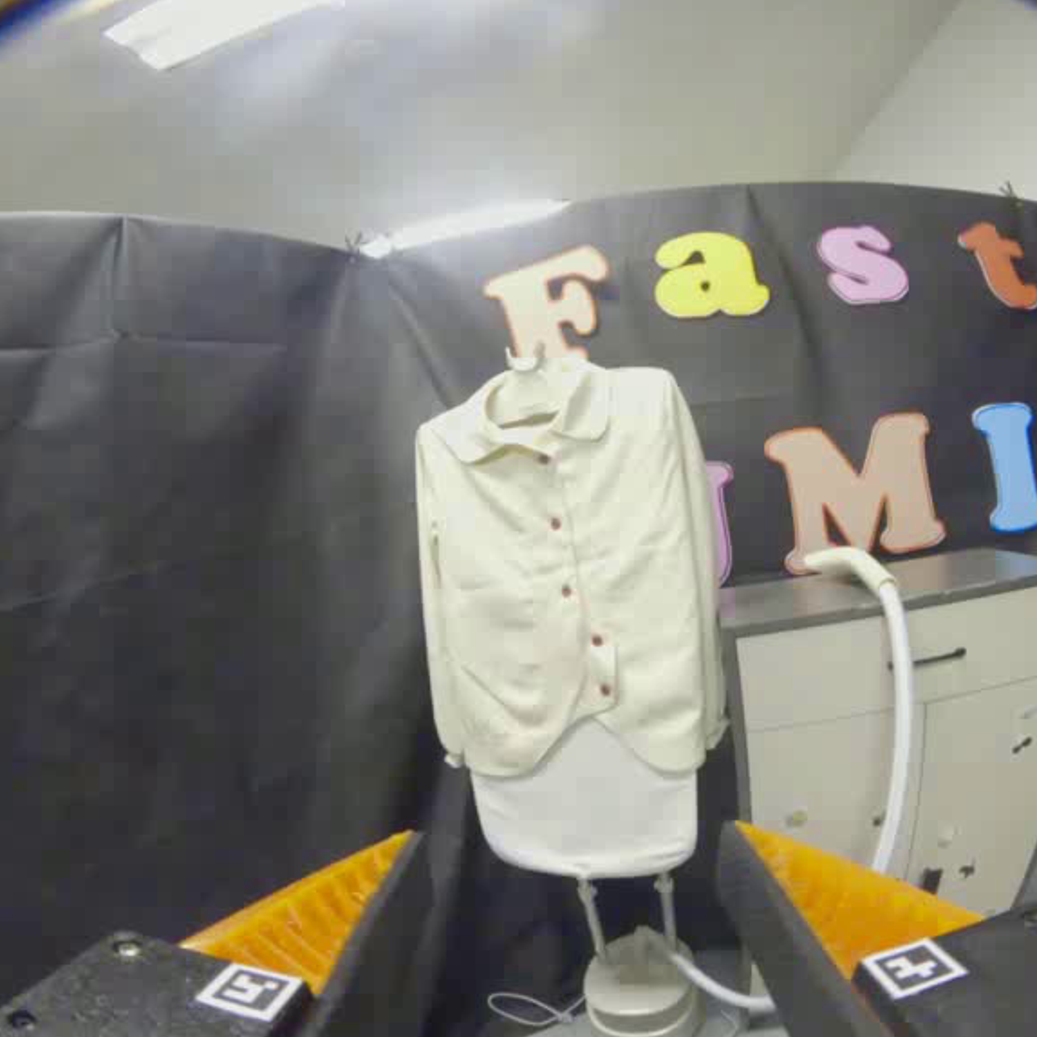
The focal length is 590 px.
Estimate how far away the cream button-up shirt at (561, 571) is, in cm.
85.1
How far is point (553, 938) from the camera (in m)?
1.11
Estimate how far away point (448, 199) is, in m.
1.07
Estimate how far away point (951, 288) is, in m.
0.92
